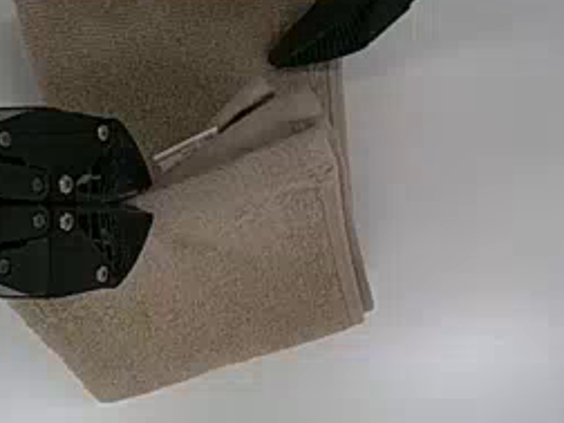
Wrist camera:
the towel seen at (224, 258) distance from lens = 26.4 cm
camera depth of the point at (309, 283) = 28.1 cm
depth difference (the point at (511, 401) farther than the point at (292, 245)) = 13.8 cm
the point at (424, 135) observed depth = 32.6 cm
